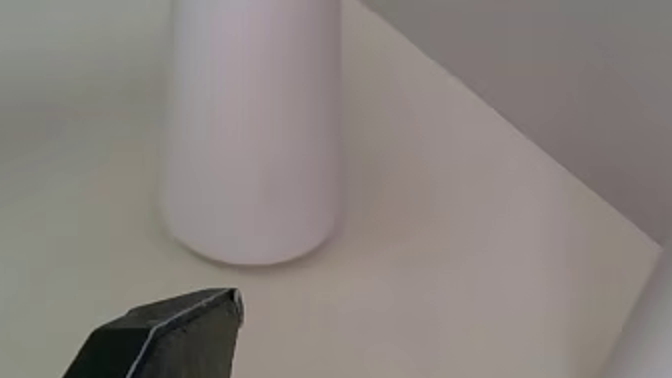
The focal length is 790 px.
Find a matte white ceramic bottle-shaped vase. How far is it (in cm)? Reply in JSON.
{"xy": [255, 95], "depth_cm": 29.3}
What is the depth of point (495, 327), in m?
0.351
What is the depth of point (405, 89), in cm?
48.1
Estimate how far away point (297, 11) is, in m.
0.280
